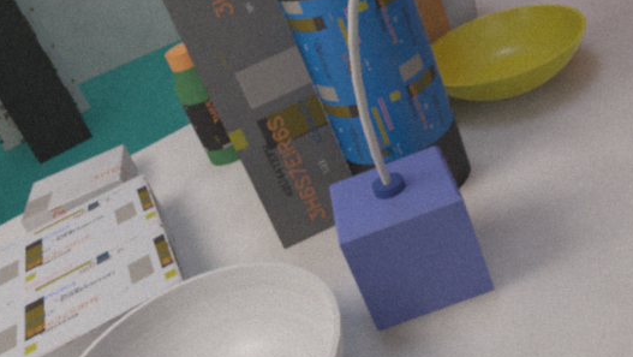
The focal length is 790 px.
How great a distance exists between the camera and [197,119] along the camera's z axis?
2.115ft

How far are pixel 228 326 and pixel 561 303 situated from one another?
17.6 centimetres

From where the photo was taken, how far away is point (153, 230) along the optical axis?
53.1cm

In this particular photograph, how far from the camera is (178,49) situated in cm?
63.5

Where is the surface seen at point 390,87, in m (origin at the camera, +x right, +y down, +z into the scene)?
(0.043, -0.053, 0.455)

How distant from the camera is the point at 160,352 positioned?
43.4 centimetres

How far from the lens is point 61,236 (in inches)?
22.72

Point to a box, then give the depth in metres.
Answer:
[243,53], 0.458 metres

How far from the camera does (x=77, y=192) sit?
656 mm

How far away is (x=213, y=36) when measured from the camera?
1.476 ft

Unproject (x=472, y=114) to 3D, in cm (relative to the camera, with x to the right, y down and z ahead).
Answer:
(11.4, -4.7, 57.6)

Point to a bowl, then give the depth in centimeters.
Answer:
(508, 51), 62.9 centimeters

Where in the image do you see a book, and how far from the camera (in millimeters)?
(71, 291), 502 millimeters

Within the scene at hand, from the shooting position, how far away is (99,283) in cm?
49.7
